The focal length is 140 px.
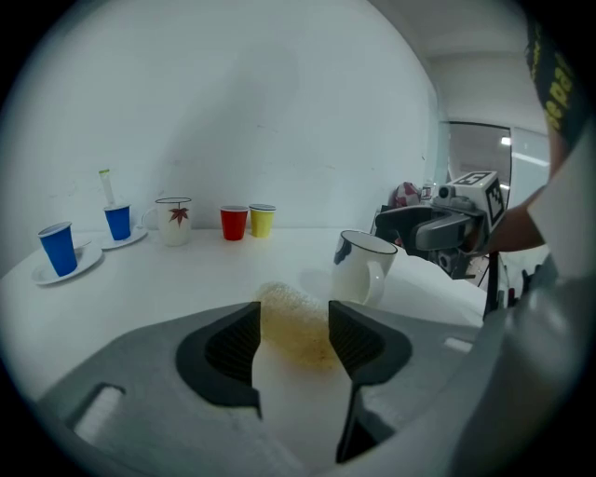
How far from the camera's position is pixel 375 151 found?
1.900ft

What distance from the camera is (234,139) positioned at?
0.328 metres

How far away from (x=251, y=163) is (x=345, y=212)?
0.446 m

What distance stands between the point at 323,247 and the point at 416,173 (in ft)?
3.678

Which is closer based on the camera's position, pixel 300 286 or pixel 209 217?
pixel 300 286

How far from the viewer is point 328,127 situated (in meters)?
0.434

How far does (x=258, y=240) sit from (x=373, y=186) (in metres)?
0.639

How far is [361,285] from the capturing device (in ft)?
0.505

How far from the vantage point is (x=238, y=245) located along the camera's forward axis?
31.9 cm

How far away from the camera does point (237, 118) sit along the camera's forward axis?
1.014 feet

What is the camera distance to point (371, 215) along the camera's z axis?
0.723 metres

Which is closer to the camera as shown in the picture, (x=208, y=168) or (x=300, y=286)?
(x=300, y=286)

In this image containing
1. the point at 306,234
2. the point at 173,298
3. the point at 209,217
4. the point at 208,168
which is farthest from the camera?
the point at 306,234

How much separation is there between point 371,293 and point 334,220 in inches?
19.71

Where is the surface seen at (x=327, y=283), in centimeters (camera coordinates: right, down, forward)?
(5.3, 8.5, 23.8)

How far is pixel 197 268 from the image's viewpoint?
0.211m

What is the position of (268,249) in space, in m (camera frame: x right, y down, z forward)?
(-0.067, 0.032, 0.328)

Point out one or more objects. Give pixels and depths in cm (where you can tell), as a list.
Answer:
- red-leafed mug (173, 222): 22.7 cm
- sponge (293, 322)
- yellow cup (262, 222): 36.0 cm
- red cup (233, 224): 31.5 cm
